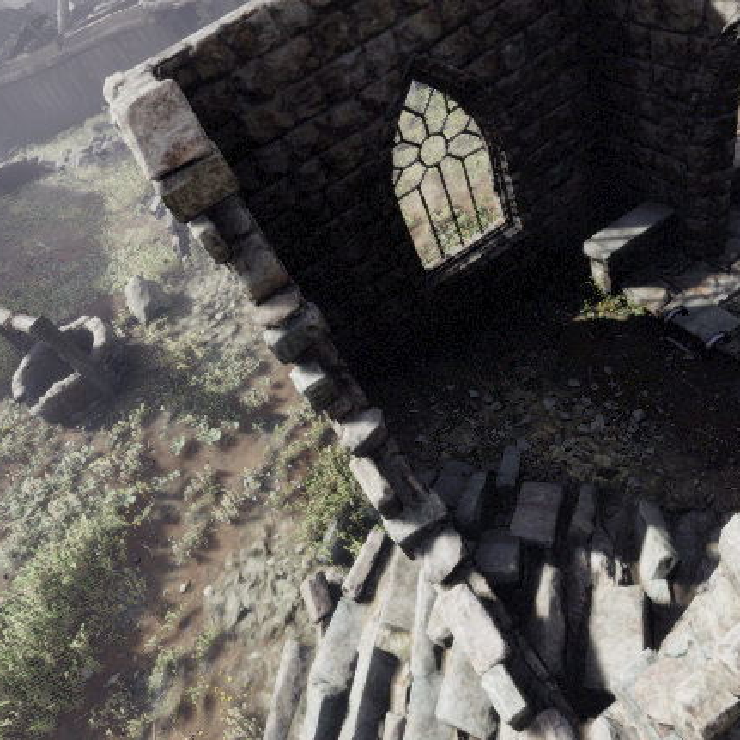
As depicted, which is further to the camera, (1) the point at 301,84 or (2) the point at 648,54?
(2) the point at 648,54

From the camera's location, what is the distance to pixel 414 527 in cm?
532

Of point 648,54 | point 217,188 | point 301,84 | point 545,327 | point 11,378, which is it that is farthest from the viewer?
point 11,378

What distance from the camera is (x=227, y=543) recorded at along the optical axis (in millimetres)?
7559

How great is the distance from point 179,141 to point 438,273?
4.91 metres

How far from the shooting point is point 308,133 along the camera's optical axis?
5.90m

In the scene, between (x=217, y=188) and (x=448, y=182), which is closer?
(x=217, y=188)

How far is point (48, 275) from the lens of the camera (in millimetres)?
13500

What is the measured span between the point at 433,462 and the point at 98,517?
15.9 ft

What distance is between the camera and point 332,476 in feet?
25.5

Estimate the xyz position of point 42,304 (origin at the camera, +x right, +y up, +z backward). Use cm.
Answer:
(-748, 155, -1230)

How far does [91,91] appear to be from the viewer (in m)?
24.0

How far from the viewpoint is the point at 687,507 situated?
5.99 metres

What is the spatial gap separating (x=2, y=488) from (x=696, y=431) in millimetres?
10103

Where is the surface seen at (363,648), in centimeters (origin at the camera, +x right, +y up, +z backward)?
(-7, -258, -559)

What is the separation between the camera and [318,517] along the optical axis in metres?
7.35

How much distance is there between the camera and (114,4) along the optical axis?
2490 cm

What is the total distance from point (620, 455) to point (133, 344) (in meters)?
8.98

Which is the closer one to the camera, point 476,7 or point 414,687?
point 414,687

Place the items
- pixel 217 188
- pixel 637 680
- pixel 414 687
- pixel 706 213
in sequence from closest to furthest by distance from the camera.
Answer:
pixel 637 680 < pixel 217 188 < pixel 414 687 < pixel 706 213

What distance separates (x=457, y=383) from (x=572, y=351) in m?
1.69

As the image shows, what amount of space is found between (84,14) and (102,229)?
70.1 ft

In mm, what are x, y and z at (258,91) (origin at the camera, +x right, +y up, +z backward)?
(-1168, 2920, -5395)
